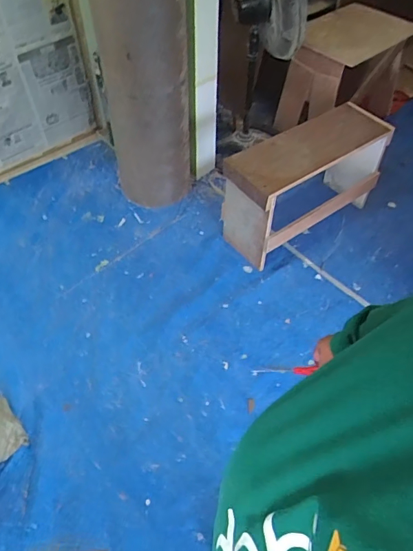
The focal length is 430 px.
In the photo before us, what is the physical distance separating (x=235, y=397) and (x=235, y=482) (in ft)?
3.66

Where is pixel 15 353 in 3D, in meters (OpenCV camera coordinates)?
(-0.688, 0.281, 1.556)

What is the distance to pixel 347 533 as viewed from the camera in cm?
23.4

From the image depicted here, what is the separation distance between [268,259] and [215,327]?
38.0 centimetres

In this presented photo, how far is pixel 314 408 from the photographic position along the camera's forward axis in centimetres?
33.7

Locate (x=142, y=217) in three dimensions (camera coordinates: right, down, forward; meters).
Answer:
(-0.290, -0.262, 1.969)

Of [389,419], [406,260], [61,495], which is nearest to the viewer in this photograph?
[389,419]

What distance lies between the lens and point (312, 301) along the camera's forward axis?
169.2 cm

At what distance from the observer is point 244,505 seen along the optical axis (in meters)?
0.36

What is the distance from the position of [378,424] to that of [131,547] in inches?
47.63

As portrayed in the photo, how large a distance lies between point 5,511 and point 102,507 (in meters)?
0.27

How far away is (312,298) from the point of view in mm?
1702

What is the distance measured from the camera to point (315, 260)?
1.82 m

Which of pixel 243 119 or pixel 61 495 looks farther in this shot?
pixel 243 119

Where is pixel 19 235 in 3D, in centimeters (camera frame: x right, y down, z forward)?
(-84.9, -18.3, 196.4)

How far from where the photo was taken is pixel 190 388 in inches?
58.85

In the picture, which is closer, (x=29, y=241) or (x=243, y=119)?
(x=29, y=241)

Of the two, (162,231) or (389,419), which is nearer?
(389,419)

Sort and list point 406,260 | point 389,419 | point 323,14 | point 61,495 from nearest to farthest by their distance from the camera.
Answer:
point 389,419
point 61,495
point 406,260
point 323,14

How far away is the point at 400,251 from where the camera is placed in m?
1.82

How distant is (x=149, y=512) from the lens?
126.4 cm

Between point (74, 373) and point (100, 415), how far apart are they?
19.4 cm

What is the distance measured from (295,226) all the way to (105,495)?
115.1cm
